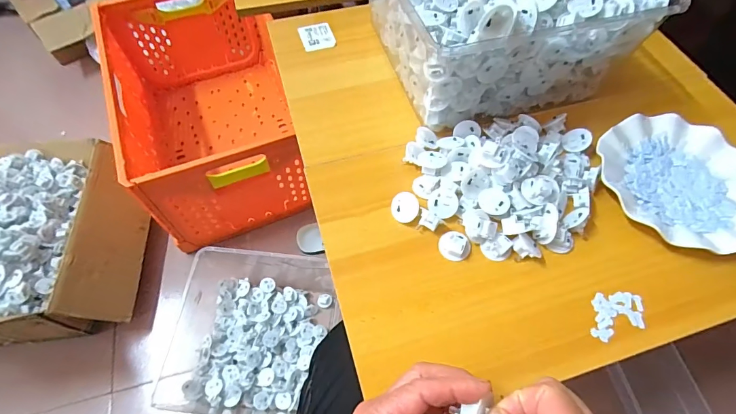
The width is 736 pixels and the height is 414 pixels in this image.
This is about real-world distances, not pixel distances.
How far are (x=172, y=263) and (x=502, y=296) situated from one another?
81.4 cm

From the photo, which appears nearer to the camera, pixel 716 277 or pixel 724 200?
pixel 716 277

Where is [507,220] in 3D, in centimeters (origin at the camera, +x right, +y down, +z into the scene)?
(14.8, 1.5, 40.4)

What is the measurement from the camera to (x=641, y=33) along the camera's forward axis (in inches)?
16.79

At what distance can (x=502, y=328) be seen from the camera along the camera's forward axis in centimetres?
36.9

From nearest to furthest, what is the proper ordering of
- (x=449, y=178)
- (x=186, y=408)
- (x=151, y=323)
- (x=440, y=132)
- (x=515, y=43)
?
1. (x=515, y=43)
2. (x=449, y=178)
3. (x=440, y=132)
4. (x=186, y=408)
5. (x=151, y=323)

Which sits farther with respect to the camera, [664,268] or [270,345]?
[270,345]

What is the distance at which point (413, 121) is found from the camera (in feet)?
1.713

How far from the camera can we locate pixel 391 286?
0.393m

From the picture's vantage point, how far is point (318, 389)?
18.53 inches

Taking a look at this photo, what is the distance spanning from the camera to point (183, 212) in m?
0.804

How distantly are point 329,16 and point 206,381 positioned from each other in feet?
2.324

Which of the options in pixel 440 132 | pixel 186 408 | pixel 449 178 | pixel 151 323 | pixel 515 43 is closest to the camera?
pixel 515 43

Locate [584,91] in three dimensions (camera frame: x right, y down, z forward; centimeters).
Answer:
(28.8, -15.4, 50.6)

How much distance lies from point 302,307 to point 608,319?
626 millimetres

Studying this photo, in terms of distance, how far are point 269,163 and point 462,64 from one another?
19.77 inches

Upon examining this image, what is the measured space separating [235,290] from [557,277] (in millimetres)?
683

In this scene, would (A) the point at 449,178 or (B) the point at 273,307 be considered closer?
(A) the point at 449,178

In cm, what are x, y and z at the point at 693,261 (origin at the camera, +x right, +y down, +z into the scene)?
(35.1, 5.9, 41.0)

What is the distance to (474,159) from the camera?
0.434 meters

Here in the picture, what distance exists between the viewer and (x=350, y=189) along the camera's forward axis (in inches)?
17.42

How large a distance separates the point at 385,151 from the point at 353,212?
9.2cm

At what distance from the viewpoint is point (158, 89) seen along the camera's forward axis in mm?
1142
